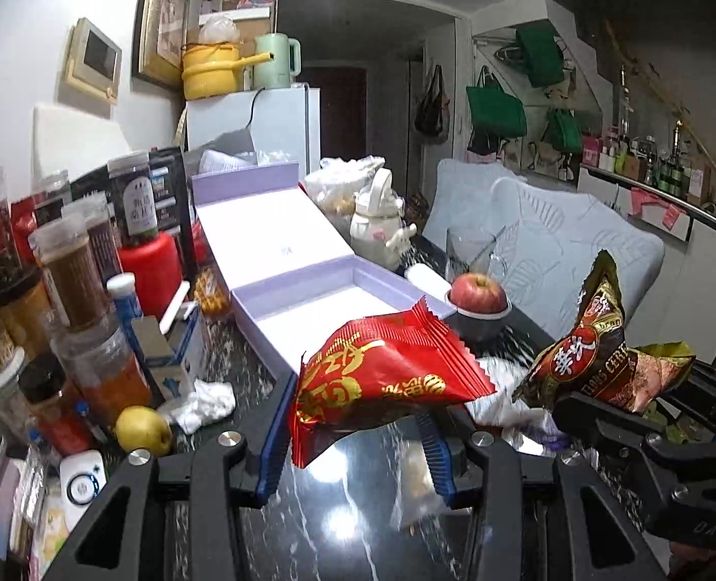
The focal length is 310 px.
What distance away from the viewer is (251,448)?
7.3 cm

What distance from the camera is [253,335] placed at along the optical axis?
374 millimetres

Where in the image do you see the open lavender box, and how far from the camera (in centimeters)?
(334, 305), 49.0 centimeters

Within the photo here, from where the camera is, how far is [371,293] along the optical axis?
52.1 centimetres

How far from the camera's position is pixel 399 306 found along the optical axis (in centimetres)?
47.4

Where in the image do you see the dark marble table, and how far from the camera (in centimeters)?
(354,539), 18.6 centimeters

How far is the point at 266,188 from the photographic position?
1.904 feet

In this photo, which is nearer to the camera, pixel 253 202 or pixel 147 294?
pixel 147 294

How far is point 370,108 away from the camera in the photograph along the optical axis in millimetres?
3525

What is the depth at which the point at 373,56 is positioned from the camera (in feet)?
9.664

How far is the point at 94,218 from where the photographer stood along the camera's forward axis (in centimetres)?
22.9

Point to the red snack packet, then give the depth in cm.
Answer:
(384, 376), 8.4 cm

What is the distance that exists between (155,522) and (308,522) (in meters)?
0.202

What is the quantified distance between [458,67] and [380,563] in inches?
92.22

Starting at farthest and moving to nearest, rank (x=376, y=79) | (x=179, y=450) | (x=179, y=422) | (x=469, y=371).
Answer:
(x=376, y=79)
(x=179, y=422)
(x=179, y=450)
(x=469, y=371)

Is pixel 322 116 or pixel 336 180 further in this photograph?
pixel 322 116

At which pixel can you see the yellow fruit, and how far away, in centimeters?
[143,430], 21.1 centimeters

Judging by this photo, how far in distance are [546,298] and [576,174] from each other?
90.49 inches

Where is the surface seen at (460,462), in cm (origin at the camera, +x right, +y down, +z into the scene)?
(2.7, 4.5, 7.0)

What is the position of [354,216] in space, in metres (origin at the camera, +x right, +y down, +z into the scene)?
(-0.005, -0.133, 0.553)

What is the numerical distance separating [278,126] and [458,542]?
3.995ft
